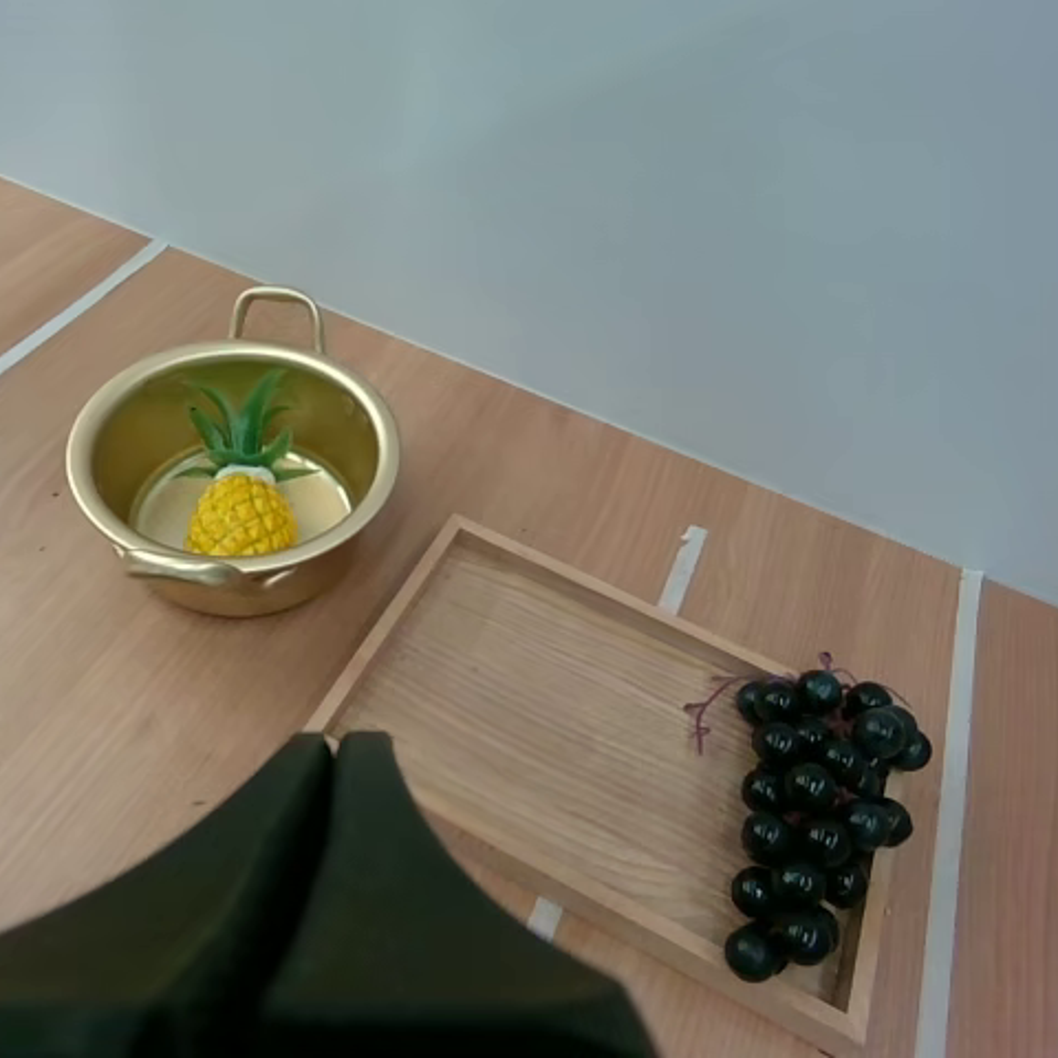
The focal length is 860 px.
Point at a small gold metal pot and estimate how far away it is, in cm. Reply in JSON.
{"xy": [230, 591], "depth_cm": 40.1}
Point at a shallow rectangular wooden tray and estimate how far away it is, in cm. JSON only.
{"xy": [541, 706], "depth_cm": 43.3}
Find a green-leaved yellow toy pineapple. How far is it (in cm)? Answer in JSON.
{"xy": [236, 514], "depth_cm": 43.1}
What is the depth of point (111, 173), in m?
0.638
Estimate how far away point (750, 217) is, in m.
0.447
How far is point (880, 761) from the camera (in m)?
0.382
